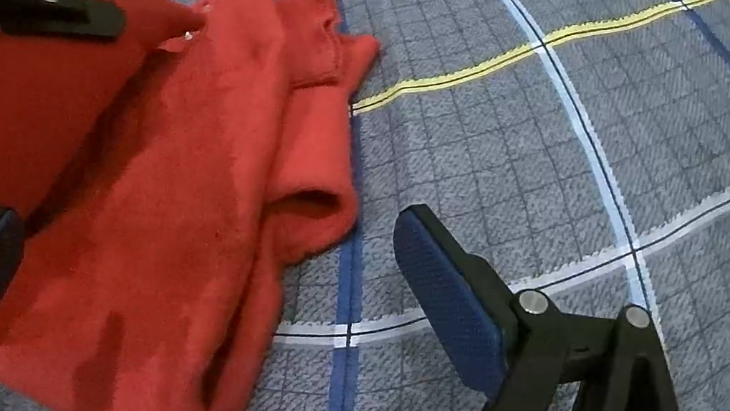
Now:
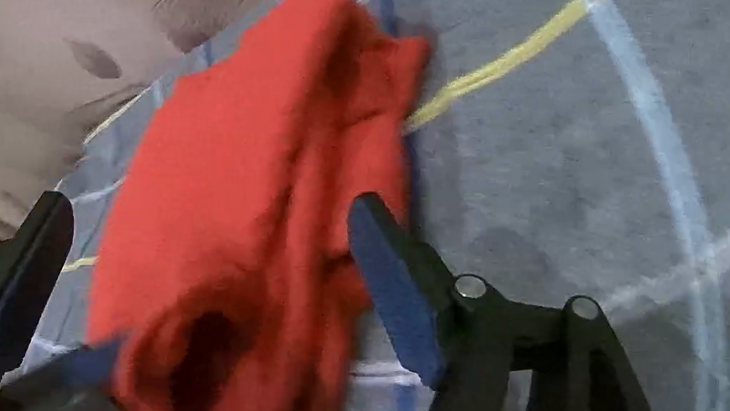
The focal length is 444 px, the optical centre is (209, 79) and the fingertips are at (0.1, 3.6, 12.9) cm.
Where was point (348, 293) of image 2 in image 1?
[281, 246]
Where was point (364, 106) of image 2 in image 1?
[311, 83]
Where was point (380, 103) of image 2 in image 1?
[327, 85]
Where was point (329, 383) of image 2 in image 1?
[255, 343]
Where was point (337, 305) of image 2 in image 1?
[271, 258]
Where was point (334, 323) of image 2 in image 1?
[267, 277]
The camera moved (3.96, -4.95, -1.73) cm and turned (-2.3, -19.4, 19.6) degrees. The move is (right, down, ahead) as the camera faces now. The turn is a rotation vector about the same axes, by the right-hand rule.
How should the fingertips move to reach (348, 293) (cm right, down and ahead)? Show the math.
Match in image 1: (281, 246)
Lens distortion: significant, but it mostly cancels in the depth
Corrected for the turn = (281, 246) rotated by (2.3, 19.4, -19.6) degrees = (505, 183)
Disparity in x = 505 - 348 = 157 px
Pixels from centre = 505 - 209 = 296 px
Depth = (focal length * move right - pixels from centre * move ahead) / disparity = (444 * 3.96 - 296 * (-1.73)) / 157 = (1758.24 - (-512.08)) / 157 = 2270.32 / 157 = 14.5 cm
Right of the camera ≈ 5.2 cm
Down from the camera ≈ 7.9 cm
Offset = (right, down, depth) - fingertips = (5.2, 7.9, 14.5) - (0.1, 3.6, 12.9) = (5.1, 4.3, 1.6) cm
Would closing now pinch that exact spot? no
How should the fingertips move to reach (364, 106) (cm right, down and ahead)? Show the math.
Match in image 1: (311, 83)
Lens distortion: small
Corrected for the turn = (311, 83) rotated by (2.3, 19.4, -19.6) degrees = (478, -3)
Disparity in x = 478 - 364 = 114 px
Pixels from centre = 478 - 209 = 269 px
Depth = (focal length * move right - pixels from centre * move ahead) / disparity = (444 * 3.96 - 269 * (-1.73)) / 114 = (1758.24 - (-465.37)) / 114 = 2223.61 / 114 = 19.5 cm
Right of the camera ≈ 7.1 cm
Down from the camera ≈ 1.2 cm
Offset = (right, down, depth) - fingertips = (7.1, 1.2, 19.5) - (0.1, 3.6, 12.9) = (7.0, -2.4, 6.6) cm
Would closing now pinch that exact spot? no
